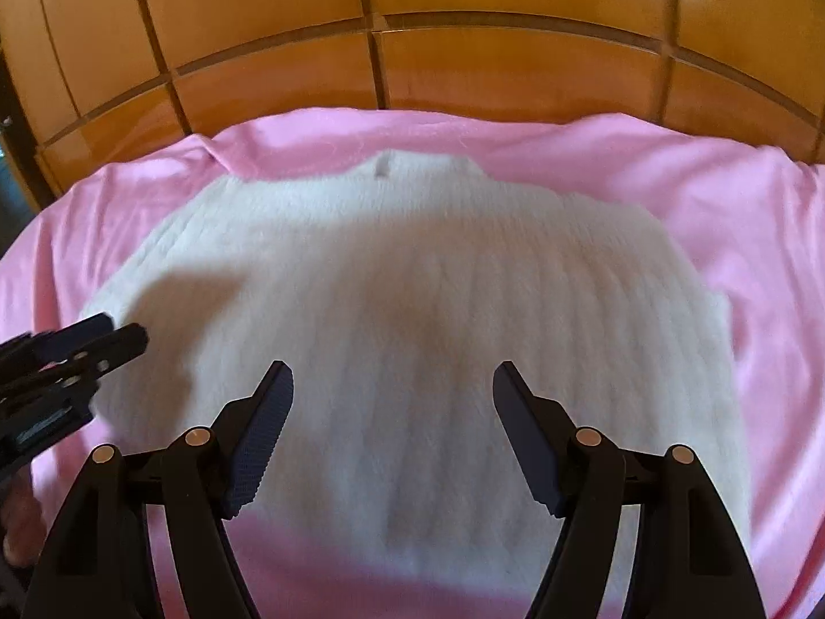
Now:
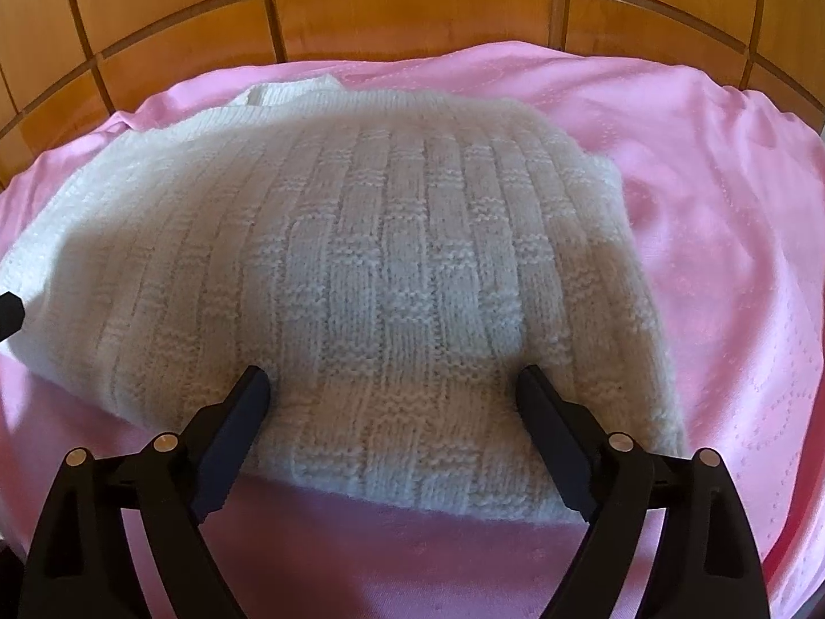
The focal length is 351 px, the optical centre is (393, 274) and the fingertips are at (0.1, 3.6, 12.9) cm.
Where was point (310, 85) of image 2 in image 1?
[447, 164]
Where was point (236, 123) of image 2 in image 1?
[378, 202]
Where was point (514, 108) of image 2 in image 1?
[643, 221]
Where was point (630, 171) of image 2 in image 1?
[727, 283]
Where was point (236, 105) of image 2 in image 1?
[363, 178]
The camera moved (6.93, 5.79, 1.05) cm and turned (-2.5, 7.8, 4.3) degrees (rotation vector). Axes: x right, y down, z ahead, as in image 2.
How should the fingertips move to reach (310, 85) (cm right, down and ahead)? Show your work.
Same point in image 1: (447, 164)
Lens distortion: too large to triangulate
Estimated depth: about 25.2 cm
Right of the camera: about -6.7 cm
Down from the camera: about -15.5 cm
From the fingertips = (right, down, depth) - fingertips = (-6.7, -15.5, 25.2) - (0.1, 3.6, 12.9) = (-6.8, -19.1, 12.3) cm
Between the fingers? no
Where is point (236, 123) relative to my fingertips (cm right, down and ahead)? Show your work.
Same point in image 1: (378, 202)
Lens distortion: too large to triangulate
Estimated depth: about 21.9 cm
Right of the camera: about -11.4 cm
Down from the camera: about -11.0 cm
From the fingertips = (right, down, depth) - fingertips = (-11.4, -11.0, 21.9) - (0.1, 3.6, 12.9) = (-11.5, -14.6, 9.0) cm
Between the fingers? no
